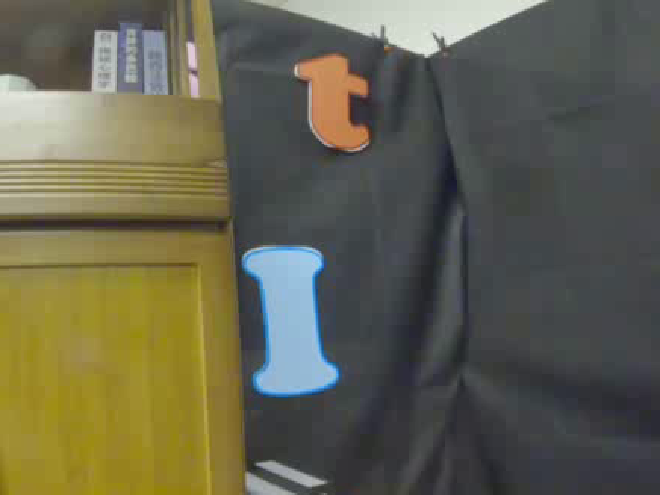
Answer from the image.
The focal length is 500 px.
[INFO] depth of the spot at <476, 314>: 1.027 m.
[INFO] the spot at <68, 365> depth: 0.353 m.
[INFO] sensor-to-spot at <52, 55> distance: 0.793 m.
